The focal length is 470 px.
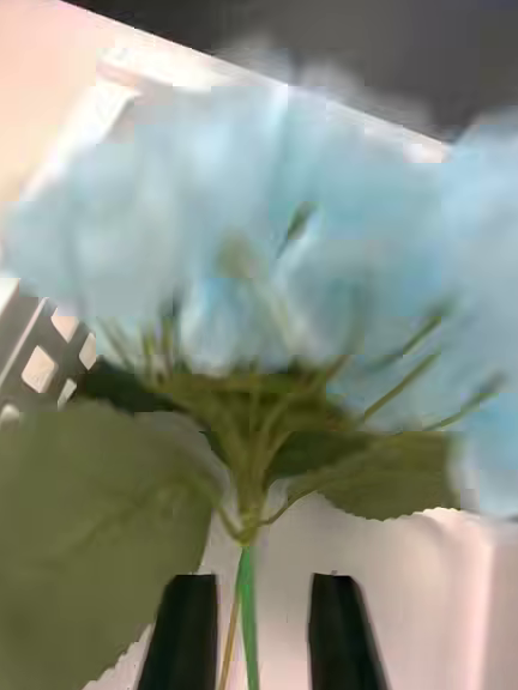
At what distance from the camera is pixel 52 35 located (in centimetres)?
34.8

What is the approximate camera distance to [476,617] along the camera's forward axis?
23.9 centimetres

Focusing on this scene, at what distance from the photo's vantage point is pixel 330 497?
0.24 m

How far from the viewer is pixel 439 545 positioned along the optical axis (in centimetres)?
25.0

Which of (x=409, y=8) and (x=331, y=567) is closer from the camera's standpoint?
(x=331, y=567)

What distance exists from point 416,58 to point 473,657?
5.609 ft

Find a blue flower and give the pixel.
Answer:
(282,248)

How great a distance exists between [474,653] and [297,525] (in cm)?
11.0

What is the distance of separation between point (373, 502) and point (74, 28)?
1.287 ft

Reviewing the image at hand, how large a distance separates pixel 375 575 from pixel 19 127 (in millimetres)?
351

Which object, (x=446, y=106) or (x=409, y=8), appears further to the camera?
(x=409, y=8)

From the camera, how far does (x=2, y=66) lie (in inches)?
12.98

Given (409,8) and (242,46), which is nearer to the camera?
(242,46)

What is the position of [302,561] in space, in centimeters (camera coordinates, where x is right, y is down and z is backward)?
(2.2, 11.1, -23.8)

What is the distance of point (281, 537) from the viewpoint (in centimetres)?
24.0

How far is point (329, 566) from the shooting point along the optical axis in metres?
0.24

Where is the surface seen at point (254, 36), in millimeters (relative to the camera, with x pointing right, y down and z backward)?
(-13, -935, -1428)

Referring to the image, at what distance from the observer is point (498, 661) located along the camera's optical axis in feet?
0.74
